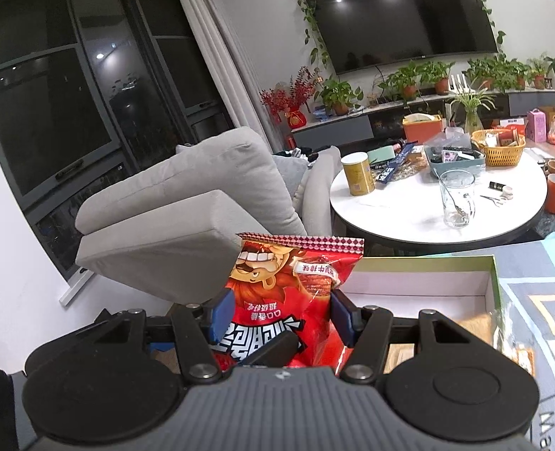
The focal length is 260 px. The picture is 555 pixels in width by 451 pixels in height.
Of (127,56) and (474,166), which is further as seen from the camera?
(127,56)

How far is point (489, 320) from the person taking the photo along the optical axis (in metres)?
0.154

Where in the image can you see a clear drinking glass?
[457, 198]

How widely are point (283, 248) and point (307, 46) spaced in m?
2.273

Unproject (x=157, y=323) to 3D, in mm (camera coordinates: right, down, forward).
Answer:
(-43, 34, 83)

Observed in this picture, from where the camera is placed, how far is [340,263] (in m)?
0.138

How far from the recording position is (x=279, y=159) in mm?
687

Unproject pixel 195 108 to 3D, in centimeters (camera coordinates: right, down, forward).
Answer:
(-59.6, -85.3, 173.1)

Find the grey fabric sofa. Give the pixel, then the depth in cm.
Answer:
(192, 215), 39.3 cm

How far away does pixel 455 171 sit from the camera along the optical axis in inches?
19.16

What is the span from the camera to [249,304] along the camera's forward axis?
0.450 ft

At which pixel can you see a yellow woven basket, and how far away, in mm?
(499, 151), 552 mm

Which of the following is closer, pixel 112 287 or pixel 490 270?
pixel 490 270

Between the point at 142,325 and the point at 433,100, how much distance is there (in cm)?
221.9

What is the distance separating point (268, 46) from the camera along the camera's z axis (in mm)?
1912

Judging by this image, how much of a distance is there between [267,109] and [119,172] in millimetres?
1441

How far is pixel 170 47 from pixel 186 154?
167.5cm

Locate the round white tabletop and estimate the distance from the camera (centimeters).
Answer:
(421, 215), 57.6 centimeters

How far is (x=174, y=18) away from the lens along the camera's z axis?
1515 mm

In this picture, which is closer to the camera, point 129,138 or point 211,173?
point 211,173

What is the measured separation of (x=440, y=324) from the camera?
0.074 meters

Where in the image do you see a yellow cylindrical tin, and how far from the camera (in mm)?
(357, 174), 739 mm
